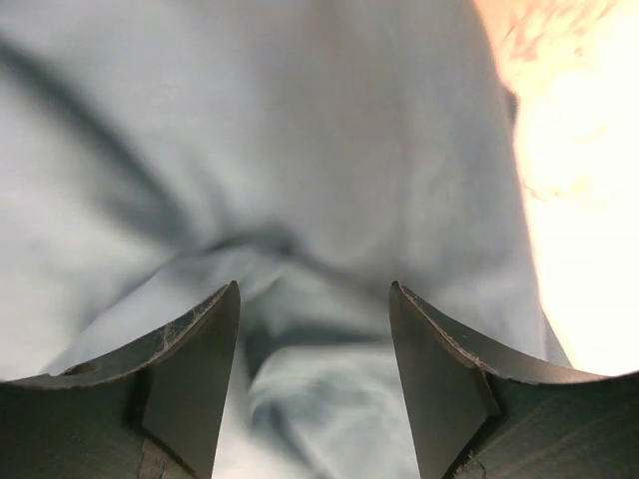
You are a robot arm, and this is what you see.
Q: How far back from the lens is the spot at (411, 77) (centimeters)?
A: 15.7 centimeters
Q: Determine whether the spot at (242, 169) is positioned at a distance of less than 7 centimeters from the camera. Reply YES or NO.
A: NO
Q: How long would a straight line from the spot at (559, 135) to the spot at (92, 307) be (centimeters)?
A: 24.2 centimeters
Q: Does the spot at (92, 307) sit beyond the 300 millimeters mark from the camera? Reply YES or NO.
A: NO
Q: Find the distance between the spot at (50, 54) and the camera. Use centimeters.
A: 15.3 centimeters
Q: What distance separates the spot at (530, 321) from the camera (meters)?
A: 0.191 meters
